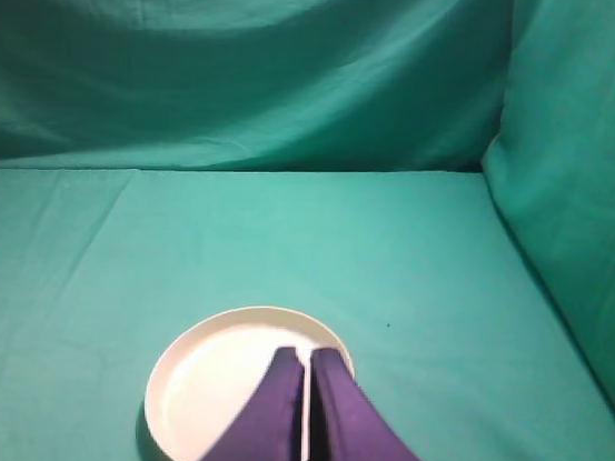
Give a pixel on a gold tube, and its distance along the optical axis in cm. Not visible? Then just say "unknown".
unknown
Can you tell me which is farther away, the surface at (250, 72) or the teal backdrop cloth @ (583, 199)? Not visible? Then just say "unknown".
surface at (250, 72)
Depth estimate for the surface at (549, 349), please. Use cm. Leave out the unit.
53.3
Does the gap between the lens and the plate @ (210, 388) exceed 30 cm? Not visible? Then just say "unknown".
yep
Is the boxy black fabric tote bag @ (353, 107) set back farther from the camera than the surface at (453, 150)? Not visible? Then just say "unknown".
unknown
